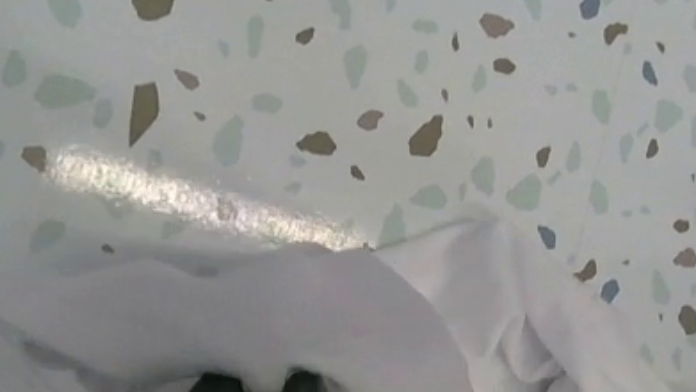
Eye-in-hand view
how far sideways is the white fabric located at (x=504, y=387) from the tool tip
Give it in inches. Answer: 4.3 to the right
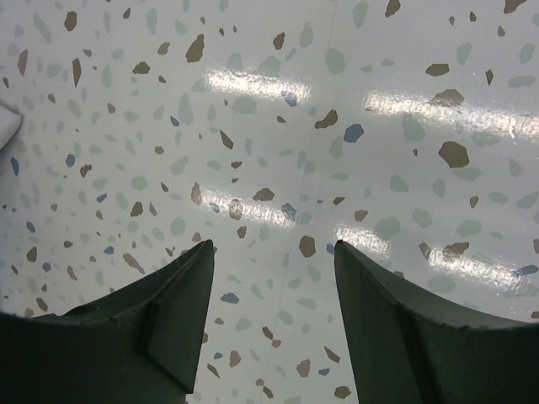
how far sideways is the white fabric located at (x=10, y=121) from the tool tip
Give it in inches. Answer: 11.3 to the left
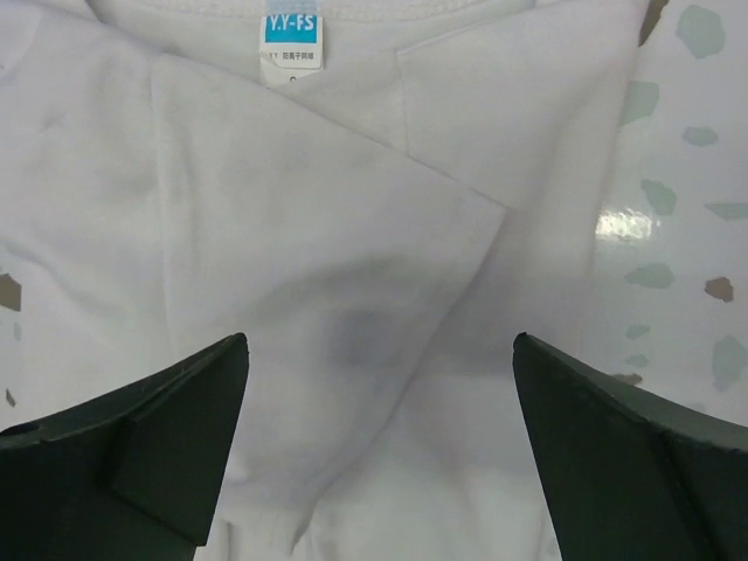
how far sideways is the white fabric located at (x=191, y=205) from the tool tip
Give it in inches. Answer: 3.1 to the left
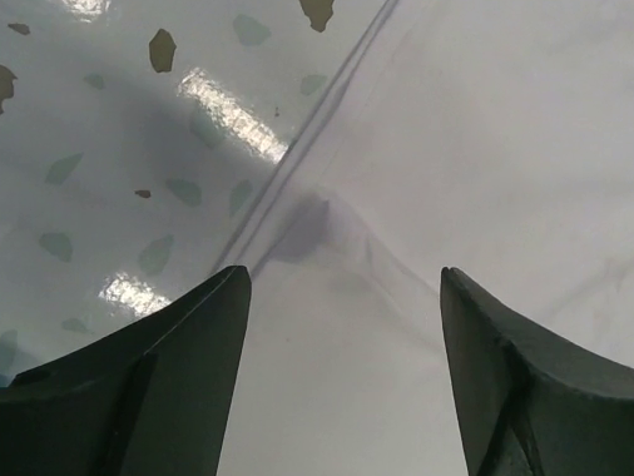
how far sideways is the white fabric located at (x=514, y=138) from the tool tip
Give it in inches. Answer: 3.2 to the right
